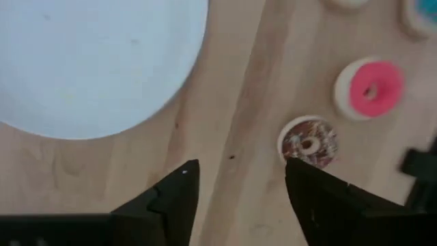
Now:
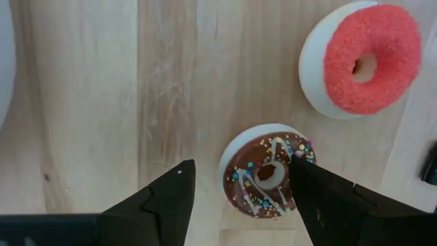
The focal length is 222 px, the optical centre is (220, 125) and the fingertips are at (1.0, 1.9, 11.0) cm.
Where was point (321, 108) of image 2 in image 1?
[344, 110]
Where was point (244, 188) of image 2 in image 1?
[294, 147]
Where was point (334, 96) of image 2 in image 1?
[352, 105]
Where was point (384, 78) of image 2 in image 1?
[381, 98]
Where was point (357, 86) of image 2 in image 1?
[366, 101]
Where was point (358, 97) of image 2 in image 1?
[366, 107]
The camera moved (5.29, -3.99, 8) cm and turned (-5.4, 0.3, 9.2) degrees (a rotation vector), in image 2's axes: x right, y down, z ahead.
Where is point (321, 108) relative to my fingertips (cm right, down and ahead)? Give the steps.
Match in image 1: (344, 110)
Lens distortion: small
Corrected for the turn = (344, 110) rotated by (5.4, -0.3, -9.2) degrees = (339, 69)
Parallax in y = 69 - 108 = -39 px
Pixels from centre = 69 - 125 = -56 px
Depth = (focal length · move down - pixels from centre · move ahead) / parallax = (222 · (-3.99) - (-56) · 8) / (-39) = (-885.78 - (-448)) / (-39) = -437.78 / (-39) = 11.2 cm
Right of the camera = (x - centre x) · depth / focal length = (321 - 220) · 11.2 / 222 = 5.1 cm
Down from the camera = (y - centre y) · depth / focal length = (108 - 125) · 11.2 / 222 = -0.9 cm
Offset = (right, down, depth) - fingertips = (5.1, -0.9, 11.2) - (1.0, 1.9, 11.0) = (4.1, -2.8, 0.2) cm
Between the fingers? no
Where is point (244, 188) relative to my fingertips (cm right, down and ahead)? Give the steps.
Match in image 1: (294, 147)
Lens distortion: small
Corrected for the turn = (294, 147) rotated by (5.4, -0.3, -9.2) degrees = (293, 114)
Parallax in y = 114 - 188 = -74 px
Pixels from centre = 114 - 125 = -11 px
Depth = (focal length · move down - pixels from centre · move ahead) / parallax = (222 · (-3.99) - (-11) · 8) / (-74) = (-885.78 - (-88)) / (-74) = -797.78 / (-74) = 10.8 cm
Right of the camera = (x - centre x) · depth / focal length = (244 - 220) · 10.8 / 222 = 1.2 cm
Down from the camera = (y - centre y) · depth / focal length = (188 - 125) · 10.8 / 222 = 3.1 cm
Offset = (right, down, depth) - fingertips = (1.2, 3.1, 10.8) - (1.0, 1.9, 11.0) = (0.2, 1.2, -0.2) cm
Between the fingers? maybe
